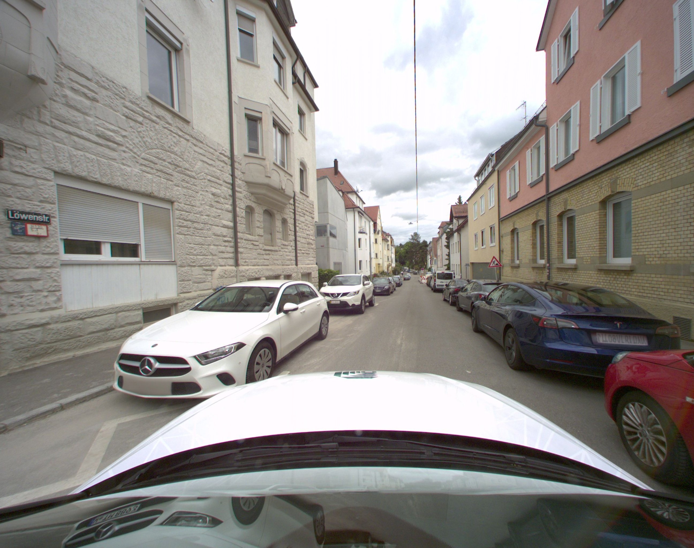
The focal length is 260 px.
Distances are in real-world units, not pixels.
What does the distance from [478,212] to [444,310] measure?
1530 cm

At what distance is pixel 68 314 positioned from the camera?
4521mm

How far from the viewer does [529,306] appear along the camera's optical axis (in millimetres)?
4213

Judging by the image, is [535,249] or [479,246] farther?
[479,246]

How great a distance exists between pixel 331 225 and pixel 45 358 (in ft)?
66.1

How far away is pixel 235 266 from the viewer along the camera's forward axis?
28.9 ft

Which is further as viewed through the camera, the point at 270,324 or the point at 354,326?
the point at 354,326

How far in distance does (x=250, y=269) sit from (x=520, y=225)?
1367cm

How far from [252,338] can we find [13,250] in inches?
160

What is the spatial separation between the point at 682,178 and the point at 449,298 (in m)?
9.11

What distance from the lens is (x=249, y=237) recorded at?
31.5ft

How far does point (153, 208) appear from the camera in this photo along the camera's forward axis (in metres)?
6.20

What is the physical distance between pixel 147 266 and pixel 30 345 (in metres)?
2.34

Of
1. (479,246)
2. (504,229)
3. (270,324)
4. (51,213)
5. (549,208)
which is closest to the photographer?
(270,324)

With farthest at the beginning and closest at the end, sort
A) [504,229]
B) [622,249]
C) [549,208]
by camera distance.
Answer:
[504,229], [549,208], [622,249]

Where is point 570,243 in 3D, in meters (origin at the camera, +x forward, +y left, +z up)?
(10.16, -8.57, 1.11)

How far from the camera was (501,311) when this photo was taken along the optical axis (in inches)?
199

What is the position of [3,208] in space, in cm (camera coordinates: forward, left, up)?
(386, 517, 95)

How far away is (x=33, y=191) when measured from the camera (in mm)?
4163

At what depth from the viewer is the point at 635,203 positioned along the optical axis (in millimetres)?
6623

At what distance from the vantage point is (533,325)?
3818 millimetres

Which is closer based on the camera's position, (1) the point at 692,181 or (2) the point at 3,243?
(2) the point at 3,243

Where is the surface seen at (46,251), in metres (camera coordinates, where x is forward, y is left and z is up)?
(4.29, 5.03, 0.34)
